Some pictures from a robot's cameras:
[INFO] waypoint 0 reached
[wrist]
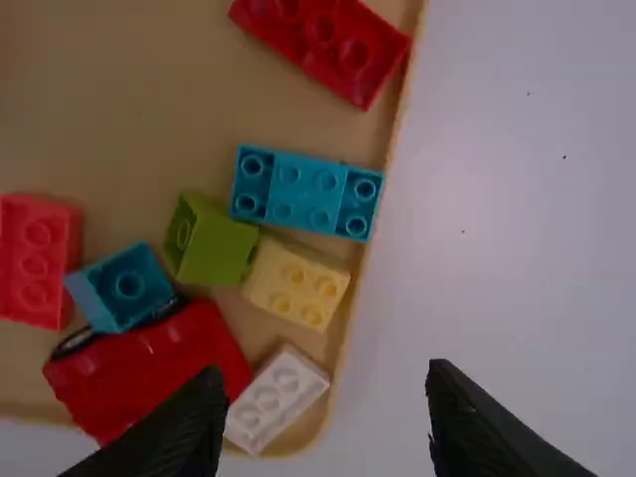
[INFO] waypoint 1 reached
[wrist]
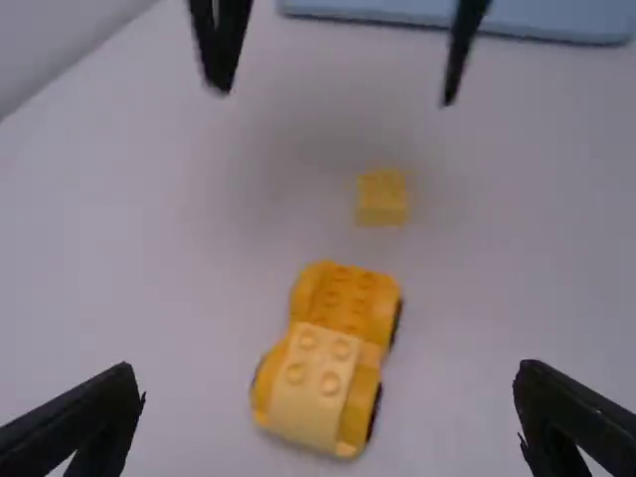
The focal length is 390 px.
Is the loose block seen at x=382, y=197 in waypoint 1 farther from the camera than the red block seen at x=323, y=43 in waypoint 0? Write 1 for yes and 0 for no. 1
